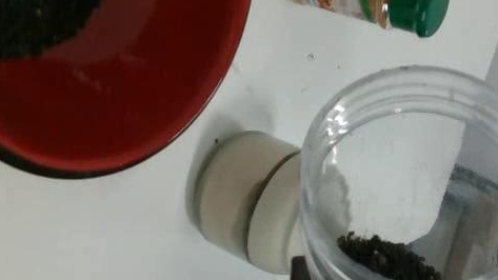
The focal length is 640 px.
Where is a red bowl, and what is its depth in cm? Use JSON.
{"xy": [83, 110], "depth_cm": 26.8}
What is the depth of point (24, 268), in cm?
32.3
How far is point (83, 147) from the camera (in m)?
0.251
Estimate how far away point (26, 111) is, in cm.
24.6
